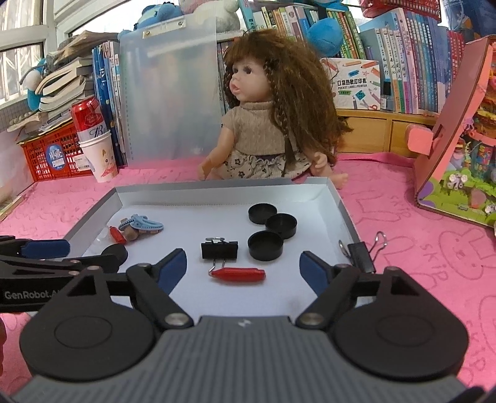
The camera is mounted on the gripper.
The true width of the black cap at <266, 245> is 3.3 centimeters.
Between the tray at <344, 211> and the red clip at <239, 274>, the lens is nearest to the red clip.
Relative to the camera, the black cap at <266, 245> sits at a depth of 21.6 centimeters.
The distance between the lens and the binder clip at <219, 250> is 21.0 centimeters.
